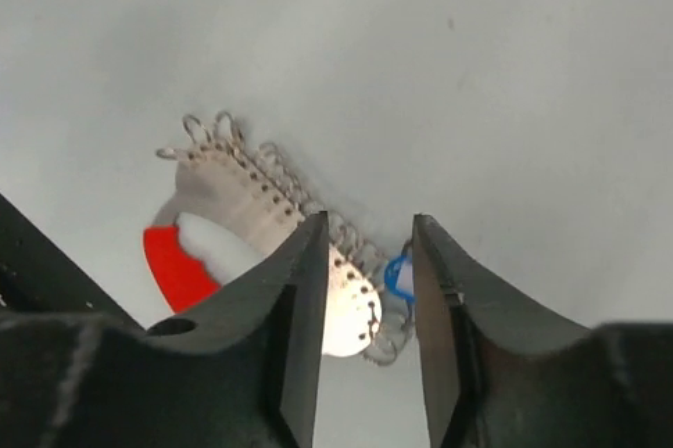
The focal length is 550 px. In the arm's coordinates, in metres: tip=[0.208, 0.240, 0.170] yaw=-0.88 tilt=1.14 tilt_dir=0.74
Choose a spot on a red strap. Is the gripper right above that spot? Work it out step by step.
Red strap: at (181, 275)
Going straight down, the gripper lands at: (404, 261)
Offset right in the image ≈ -0.124 m
Offset up in the image ≈ -0.006 m
Image right, in the arm's axes = (cos(yaw), sin(yaw)) = (cos(-0.88), sin(-0.88)) = (0.637, -0.771)
Image up, in the arm's axes = (-sin(yaw), cos(yaw)) = (0.771, 0.637)
Move = offset right · image right + offset up · image up = -0.124 · (0.637, -0.771) + (-0.006) · (0.771, 0.637) = (-0.084, 0.092) m
Target = tip + move = (0.208, 0.240) + (-0.084, 0.092) = (0.124, 0.332) m
Distance to move = √((-0.084)² + 0.092²) = 0.125 m
Lined up (within 0.02 m)? 0.125 ≥ 0.02, so no
